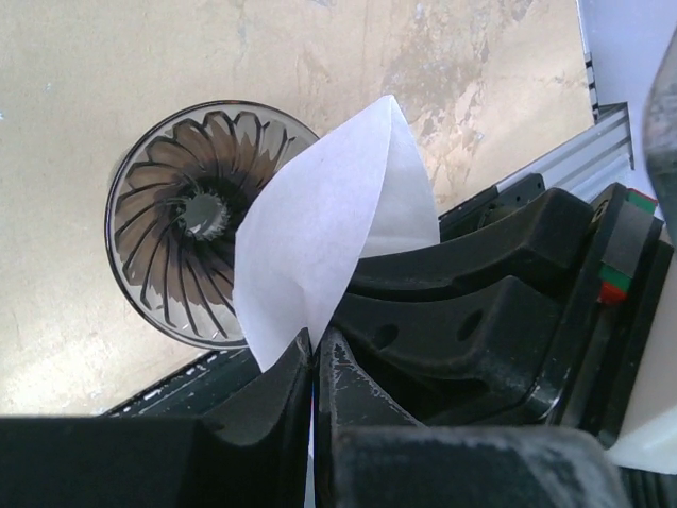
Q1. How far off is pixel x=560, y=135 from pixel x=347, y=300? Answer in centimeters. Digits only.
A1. 55.7

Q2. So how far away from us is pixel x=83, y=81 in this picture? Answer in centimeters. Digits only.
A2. 33.2

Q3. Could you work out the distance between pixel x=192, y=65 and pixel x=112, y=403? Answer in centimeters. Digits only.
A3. 28.2

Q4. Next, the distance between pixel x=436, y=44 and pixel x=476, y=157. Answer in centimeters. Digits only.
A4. 13.2

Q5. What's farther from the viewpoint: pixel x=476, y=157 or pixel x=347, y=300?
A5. pixel x=476, y=157

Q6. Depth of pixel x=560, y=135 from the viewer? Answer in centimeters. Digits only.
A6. 58.9

